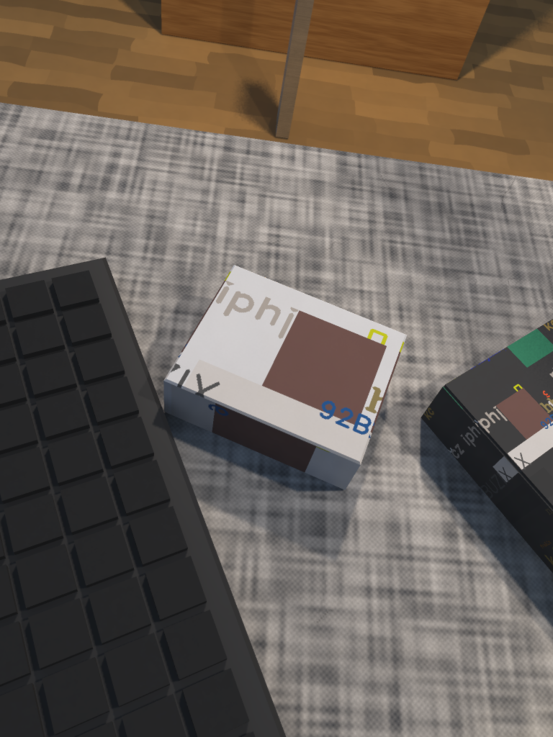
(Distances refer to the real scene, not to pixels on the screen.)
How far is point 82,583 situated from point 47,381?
79 mm

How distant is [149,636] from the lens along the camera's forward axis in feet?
0.67

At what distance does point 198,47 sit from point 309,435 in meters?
1.64

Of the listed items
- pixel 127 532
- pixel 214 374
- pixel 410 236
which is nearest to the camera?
pixel 127 532

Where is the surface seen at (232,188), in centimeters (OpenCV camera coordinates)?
(-2.4, -9.6, 34.2)

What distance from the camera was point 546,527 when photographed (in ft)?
0.80

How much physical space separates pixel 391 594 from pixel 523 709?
0.06 meters

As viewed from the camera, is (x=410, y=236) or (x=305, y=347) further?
(x=410, y=236)

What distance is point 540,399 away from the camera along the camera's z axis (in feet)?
0.86

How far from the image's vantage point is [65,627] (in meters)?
0.20

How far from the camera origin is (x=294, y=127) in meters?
1.51

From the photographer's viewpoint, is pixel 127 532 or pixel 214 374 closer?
pixel 127 532

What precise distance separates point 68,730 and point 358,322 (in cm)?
17.9

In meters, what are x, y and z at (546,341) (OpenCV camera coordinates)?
(0.118, -0.012, 0.278)

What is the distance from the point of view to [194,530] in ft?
0.74

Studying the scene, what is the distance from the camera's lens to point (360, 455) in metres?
0.24

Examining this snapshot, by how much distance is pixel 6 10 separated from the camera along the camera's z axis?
1.60 metres

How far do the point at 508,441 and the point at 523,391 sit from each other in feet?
0.09

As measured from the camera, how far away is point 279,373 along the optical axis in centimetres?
25.2

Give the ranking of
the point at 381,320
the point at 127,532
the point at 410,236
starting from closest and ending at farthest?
the point at 127,532 → the point at 381,320 → the point at 410,236

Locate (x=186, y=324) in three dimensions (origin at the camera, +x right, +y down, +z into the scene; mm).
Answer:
(-41, -20, 291)

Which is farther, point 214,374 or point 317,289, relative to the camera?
point 317,289

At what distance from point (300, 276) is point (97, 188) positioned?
114 millimetres
